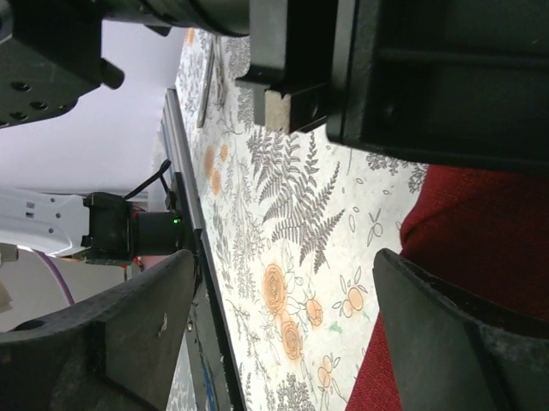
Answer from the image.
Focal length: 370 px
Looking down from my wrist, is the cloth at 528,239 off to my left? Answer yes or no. no
